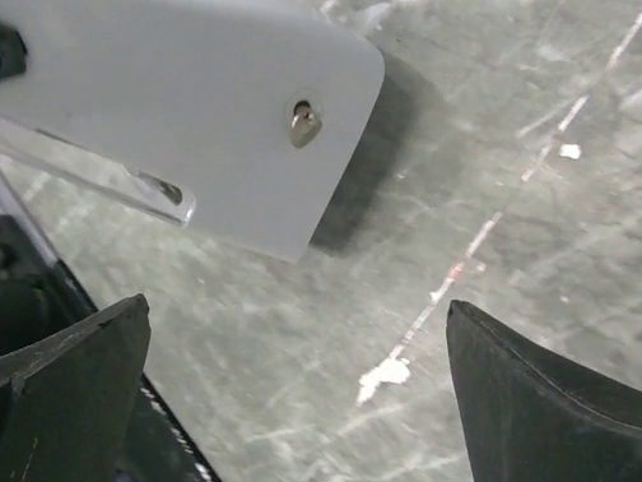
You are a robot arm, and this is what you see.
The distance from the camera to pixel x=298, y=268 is 30.0 centimeters.
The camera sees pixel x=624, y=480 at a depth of 6.4 centimeters.
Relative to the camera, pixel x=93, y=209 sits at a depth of 40.5 centimeters.
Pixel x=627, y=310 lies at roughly 21.3 centimeters from the camera.
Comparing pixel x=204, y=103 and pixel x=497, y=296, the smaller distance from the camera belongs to pixel x=204, y=103.
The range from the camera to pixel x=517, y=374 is 9.6 centimeters.
